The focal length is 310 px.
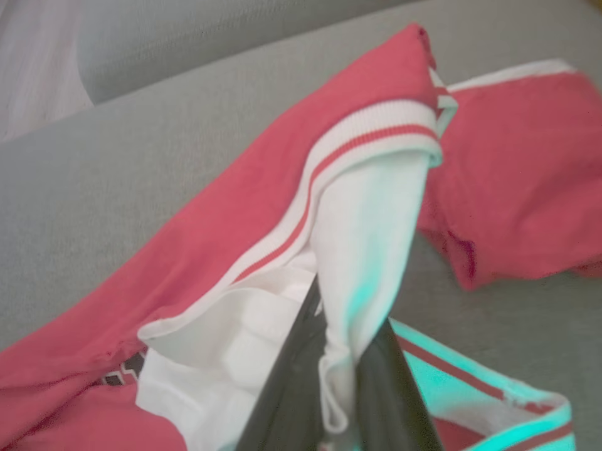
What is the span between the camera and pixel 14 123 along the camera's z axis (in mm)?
1194

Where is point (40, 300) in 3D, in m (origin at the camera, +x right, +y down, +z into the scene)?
(-0.227, 0.066, 0.285)

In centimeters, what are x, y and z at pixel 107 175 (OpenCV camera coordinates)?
(-18.8, -4.8, 32.7)

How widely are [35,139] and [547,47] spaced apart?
55.4cm

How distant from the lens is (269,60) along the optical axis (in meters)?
0.34

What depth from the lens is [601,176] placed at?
16.2 cm

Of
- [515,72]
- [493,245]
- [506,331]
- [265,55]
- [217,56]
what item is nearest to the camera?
[493,245]

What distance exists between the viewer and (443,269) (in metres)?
0.20

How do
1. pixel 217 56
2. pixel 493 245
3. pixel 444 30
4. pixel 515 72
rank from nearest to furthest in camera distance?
pixel 493 245, pixel 515 72, pixel 444 30, pixel 217 56

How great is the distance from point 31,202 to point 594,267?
0.49m

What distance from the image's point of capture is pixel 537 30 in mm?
273

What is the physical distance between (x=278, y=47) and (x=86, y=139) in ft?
0.76

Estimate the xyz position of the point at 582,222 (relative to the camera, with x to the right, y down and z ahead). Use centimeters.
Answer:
(15.8, -0.2, 15.4)

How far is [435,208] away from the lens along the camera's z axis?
0.17 metres

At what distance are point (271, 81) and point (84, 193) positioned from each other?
0.698 ft

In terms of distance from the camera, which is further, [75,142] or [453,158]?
[75,142]

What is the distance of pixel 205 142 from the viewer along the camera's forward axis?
307 millimetres

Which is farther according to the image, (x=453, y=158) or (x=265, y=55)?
(x=265, y=55)

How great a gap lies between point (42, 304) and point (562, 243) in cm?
39.4

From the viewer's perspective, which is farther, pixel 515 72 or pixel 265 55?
pixel 265 55

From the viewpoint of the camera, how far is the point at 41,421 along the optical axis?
23.3cm

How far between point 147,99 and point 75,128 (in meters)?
0.09

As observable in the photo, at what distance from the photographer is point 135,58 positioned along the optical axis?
0.48m
